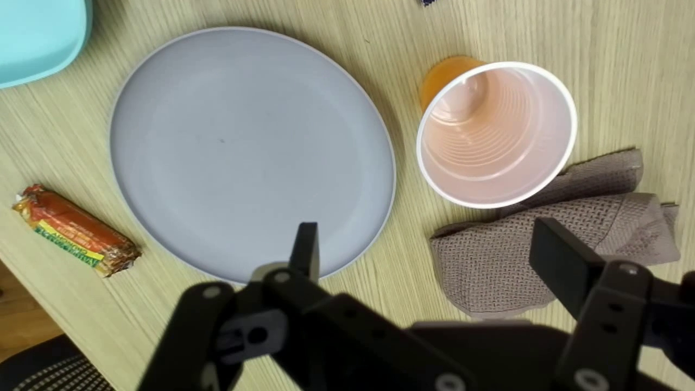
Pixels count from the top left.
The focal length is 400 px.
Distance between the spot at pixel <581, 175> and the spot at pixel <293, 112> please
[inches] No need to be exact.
Approx. 11 inches
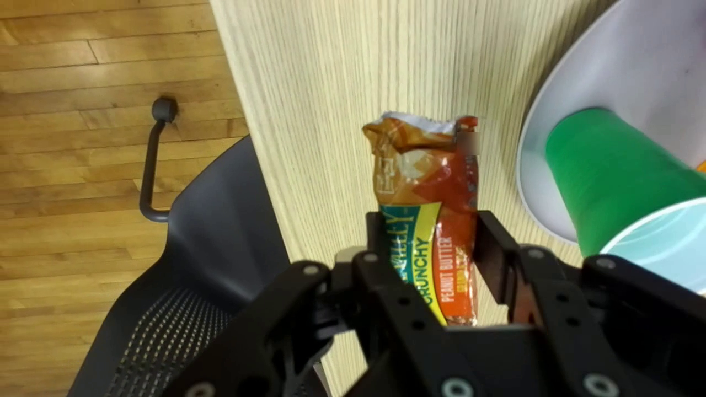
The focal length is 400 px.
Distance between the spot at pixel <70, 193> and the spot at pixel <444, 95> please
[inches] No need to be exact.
Approx. 54 inches
